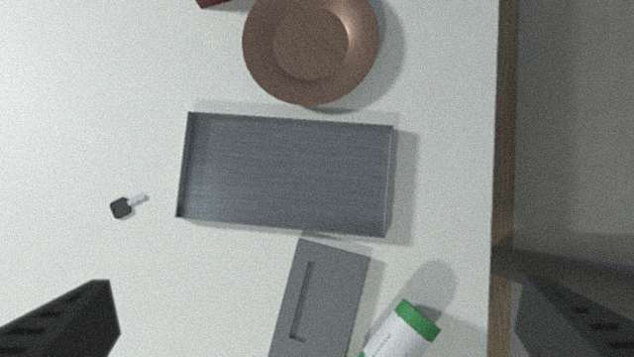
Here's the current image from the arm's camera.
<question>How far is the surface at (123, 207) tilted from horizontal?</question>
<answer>1 degree</answer>
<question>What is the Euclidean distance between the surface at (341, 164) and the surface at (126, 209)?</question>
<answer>25.5 centimeters</answer>
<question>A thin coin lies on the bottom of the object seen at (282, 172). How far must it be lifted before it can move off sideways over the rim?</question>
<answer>1.3 centimeters</answer>
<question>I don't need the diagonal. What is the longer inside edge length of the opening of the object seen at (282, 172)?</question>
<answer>23.2 centimeters</answer>
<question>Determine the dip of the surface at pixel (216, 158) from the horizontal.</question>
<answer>0 degrees</answer>
